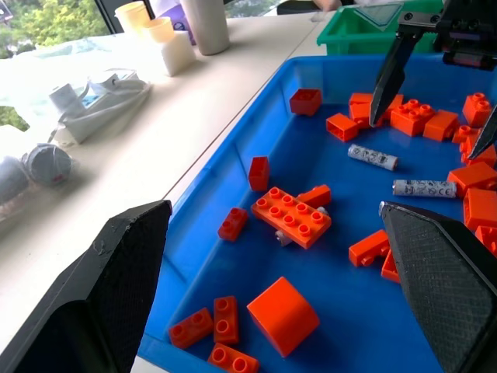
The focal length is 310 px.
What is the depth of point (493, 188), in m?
0.23
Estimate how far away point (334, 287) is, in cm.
20.8
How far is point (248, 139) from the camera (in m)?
0.29
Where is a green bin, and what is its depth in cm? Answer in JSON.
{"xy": [363, 21], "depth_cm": 42.8}
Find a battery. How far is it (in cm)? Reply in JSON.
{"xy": [370, 155], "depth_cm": 27.8}
